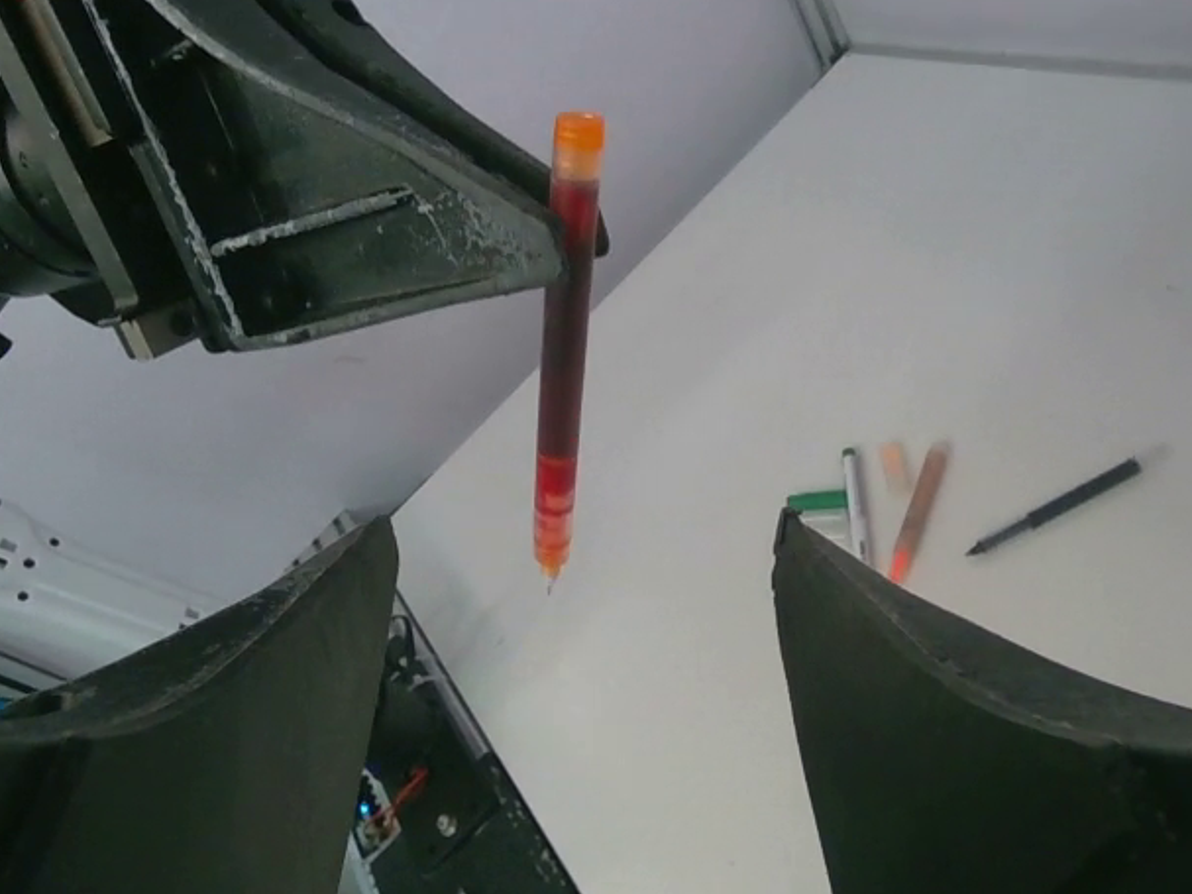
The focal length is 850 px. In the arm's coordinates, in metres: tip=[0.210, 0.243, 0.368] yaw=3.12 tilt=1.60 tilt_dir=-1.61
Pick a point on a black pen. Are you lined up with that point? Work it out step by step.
Black pen: at (1114, 476)
Going straight down, the gripper lands: below the picture
Gap right in the picture: about 0.118 m
Gap up in the picture: about 0.210 m
Picture right, in the arm's axes = (cos(yaw), sin(yaw)) = (cos(3.12), sin(3.12)) = (-1.000, 0.022)
Picture up, in the arm's axes = (-sin(yaw), cos(yaw)) = (-0.022, -1.000)
Move = gap right * picture right + gap up * picture up = 0.118 * (-1.000, 0.022) + 0.210 * (-0.022, -1.000) = (-0.123, -0.207) m
Goal = tip + move = (0.210, 0.243) + (-0.123, -0.207) = (0.087, 0.036) m
Distance to move = sqrt((-0.123)^2 + (-0.207)^2) = 0.241 m
Lined up (within 0.02 m)? 0.241 >= 0.02, so no
